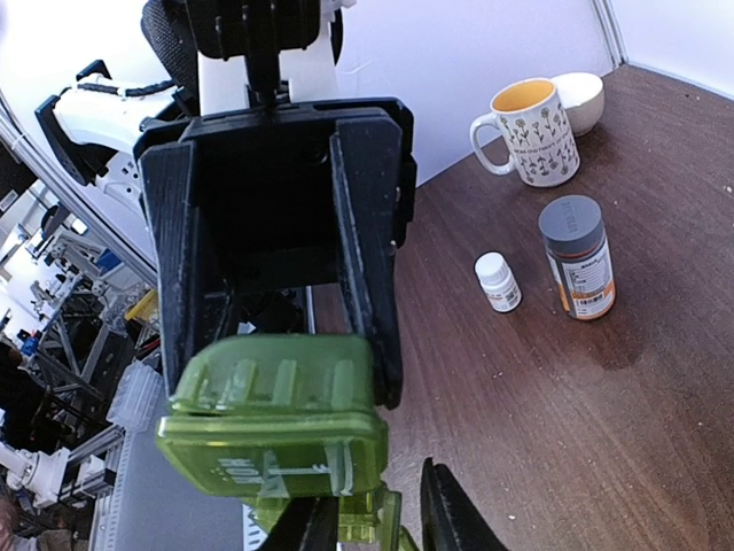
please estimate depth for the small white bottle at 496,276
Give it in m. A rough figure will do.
0.35 metres.

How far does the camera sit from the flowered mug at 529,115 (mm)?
390 millimetres.

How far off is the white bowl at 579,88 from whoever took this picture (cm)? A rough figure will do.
48 centimetres.

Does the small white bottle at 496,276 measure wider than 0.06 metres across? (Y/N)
N.

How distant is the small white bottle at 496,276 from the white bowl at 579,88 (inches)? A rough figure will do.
14 inches.

